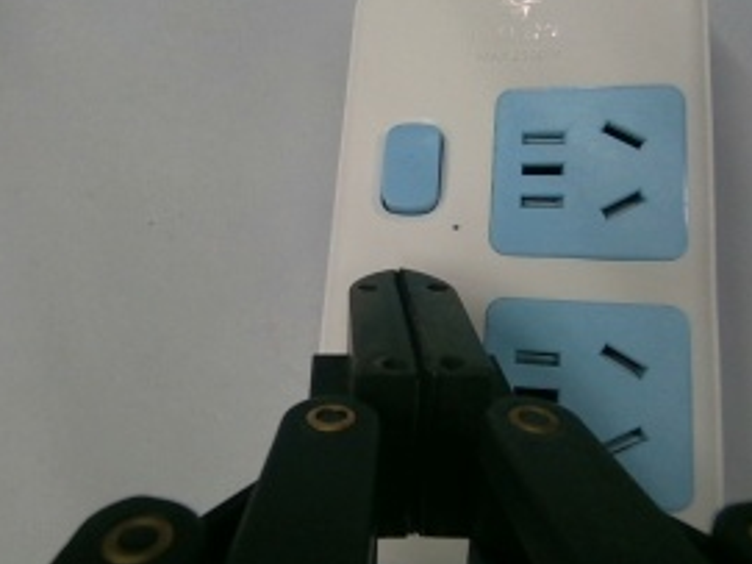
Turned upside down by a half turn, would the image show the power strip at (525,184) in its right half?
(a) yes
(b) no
b
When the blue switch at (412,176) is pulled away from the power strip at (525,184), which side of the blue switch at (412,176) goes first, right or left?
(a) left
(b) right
a
